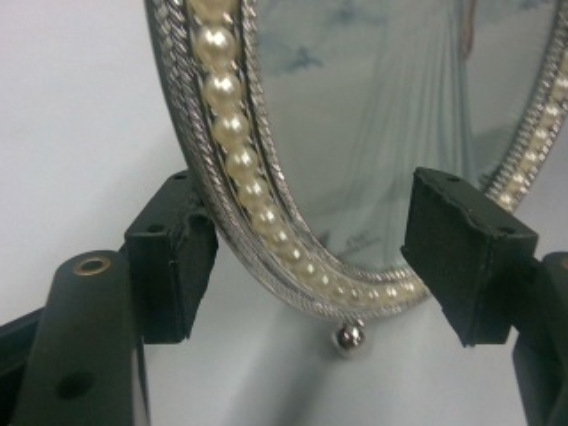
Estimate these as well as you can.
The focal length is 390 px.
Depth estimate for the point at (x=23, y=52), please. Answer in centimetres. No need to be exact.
23 centimetres
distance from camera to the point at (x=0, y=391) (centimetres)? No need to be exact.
6 centimetres
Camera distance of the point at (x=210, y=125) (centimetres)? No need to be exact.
7 centimetres
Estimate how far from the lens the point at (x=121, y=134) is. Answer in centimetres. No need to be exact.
19 centimetres
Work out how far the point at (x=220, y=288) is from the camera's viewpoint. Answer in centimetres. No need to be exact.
15 centimetres
